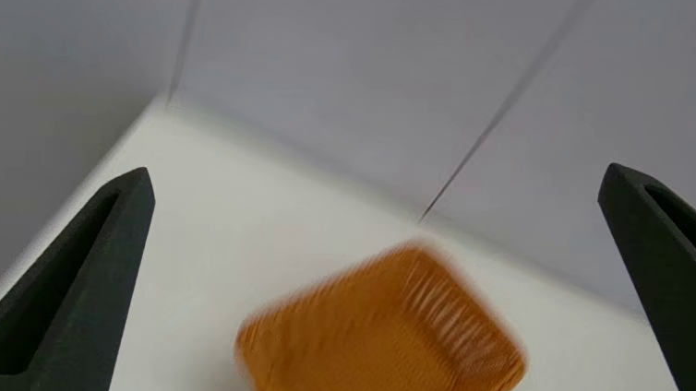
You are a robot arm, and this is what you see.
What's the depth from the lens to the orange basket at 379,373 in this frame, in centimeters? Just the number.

67.3

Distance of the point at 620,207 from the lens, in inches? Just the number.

4.6

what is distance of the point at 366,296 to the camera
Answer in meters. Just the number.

0.688

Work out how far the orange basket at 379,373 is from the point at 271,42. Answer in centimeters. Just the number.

41.2

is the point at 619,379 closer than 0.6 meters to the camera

Nope.

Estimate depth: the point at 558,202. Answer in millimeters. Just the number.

808

